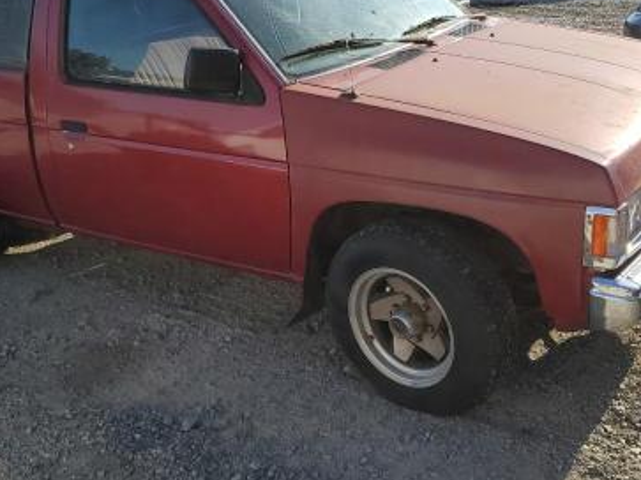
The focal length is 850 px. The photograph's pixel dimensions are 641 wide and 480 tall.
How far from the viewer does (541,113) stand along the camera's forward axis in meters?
3.03

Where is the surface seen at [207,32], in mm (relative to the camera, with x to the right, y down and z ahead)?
(-466, -855, 3440)

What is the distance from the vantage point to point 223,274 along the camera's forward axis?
4718mm

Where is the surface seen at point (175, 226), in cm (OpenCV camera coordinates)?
(-65, -6, 379)

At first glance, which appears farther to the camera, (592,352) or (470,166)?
(592,352)

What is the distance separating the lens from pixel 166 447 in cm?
336

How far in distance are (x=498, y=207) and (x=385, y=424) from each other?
40.1 inches

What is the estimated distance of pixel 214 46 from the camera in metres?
3.40

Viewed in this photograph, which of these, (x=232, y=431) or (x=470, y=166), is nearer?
(x=470, y=166)

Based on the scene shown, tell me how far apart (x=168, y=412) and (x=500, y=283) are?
147 cm

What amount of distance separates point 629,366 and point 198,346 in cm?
189

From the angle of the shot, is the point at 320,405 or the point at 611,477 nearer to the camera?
the point at 611,477

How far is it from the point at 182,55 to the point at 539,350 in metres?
1.99

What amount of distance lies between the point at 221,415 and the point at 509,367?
3.83 feet

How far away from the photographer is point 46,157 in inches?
161

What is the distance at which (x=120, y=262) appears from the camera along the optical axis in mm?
4990

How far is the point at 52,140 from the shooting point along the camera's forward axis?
4.02 m

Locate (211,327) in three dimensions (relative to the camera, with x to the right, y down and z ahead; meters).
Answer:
(-0.53, 0.42, 4.18)

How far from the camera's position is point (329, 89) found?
3228mm

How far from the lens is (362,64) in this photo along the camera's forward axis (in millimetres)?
3496

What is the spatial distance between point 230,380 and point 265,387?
6.8 inches
